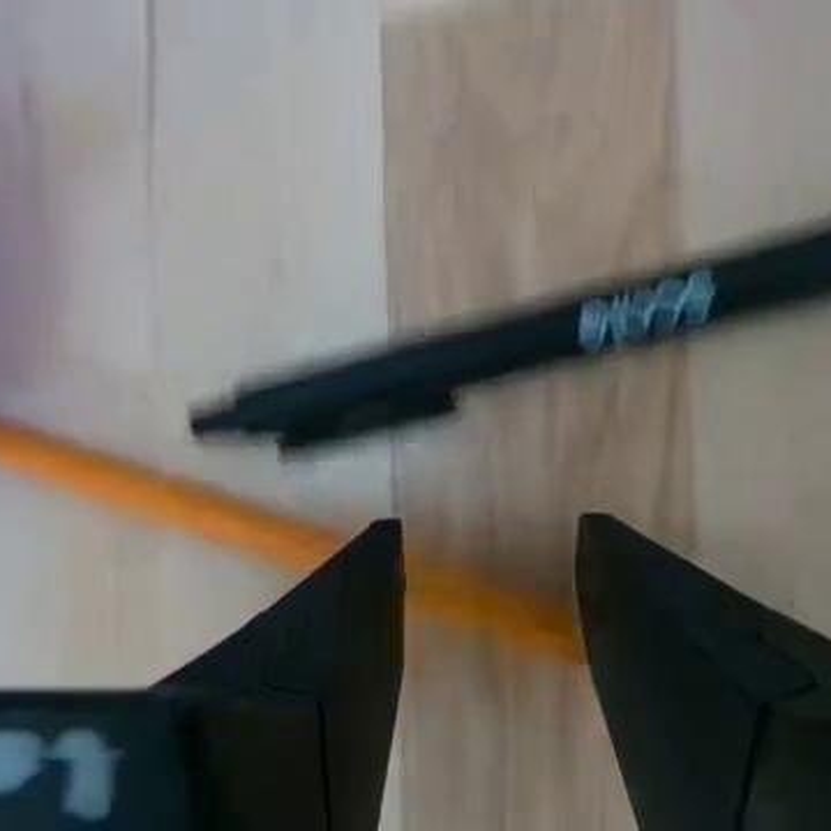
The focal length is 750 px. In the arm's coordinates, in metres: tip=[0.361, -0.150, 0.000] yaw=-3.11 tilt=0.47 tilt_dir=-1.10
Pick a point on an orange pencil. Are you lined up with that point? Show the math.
Orange pencil: pixel (148, 499)
Going straight down, the gripper lands at: (505, 547)
Gap right in the image ≈ -0.062 m
Gap up in the image ≈ 0.008 m
Image right, in the arm's axes = (cos(yaw), sin(yaw)) = (cos(-3.11), sin(-3.11)) = (-1.000, -0.032)
Image up, in the arm's axes = (-sin(yaw), cos(yaw)) = (0.032, -1.000)
Move = gap right · image right + gap up · image up = -0.062 · (-1.000, -0.032) + 0.008 · (0.032, -1.000) = (0.062, -0.006) m
New position = tip + move = (0.361, -0.150) + (0.062, -0.006) = (0.423, -0.156) m
Length of the move = √(0.062² + (-0.006)²) = 0.062 m
Lined up (within 0.02 m)? 0.062 ≥ 0.02, so no
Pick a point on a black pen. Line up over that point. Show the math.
Black pen: pixel (656, 301)
Going straight down, the gripper lands at: (505, 547)
Gap right in the image ≈ 0.023 m
Gap up in the image ≈ 0.035 m
Image right, in the arm's axes = (cos(yaw), sin(yaw)) = (cos(-3.11), sin(-3.11)) = (-1.000, -0.032)
Image up, in the arm's axes = (-sin(yaw), cos(yaw)) = (0.032, -1.000)
Move = gap right · image right + gap up · image up = 0.023 · (-1.000, -0.032) + 0.035 · (0.032, -1.000) = (-0.022, -0.036) m
New position = tip + move = (0.361, -0.150) + (-0.022, -0.036) = (0.339, -0.186) m
Length of the move = √((-0.022)² + (-0.036)²) = 0.042 m
Lined up before the move (within 0.02 m)? 0.042 ≥ 0.02, so no
